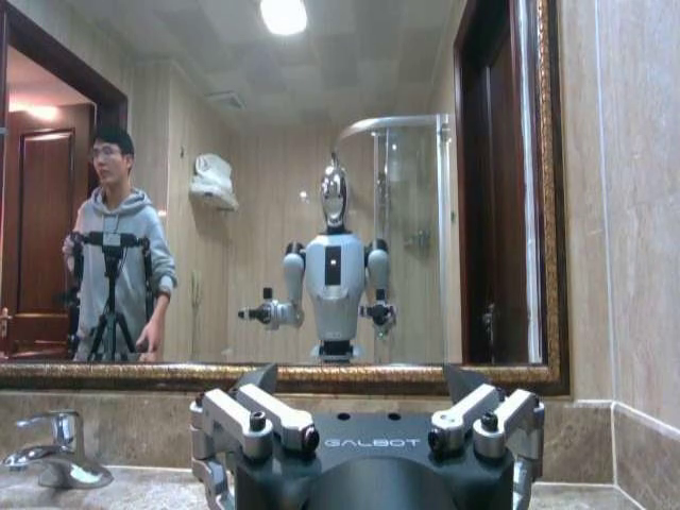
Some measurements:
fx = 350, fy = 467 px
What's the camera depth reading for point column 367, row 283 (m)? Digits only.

1.43

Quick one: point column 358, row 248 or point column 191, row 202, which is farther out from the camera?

point column 191, row 202

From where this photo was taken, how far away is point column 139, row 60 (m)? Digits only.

2.00

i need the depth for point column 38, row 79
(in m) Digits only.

1.90

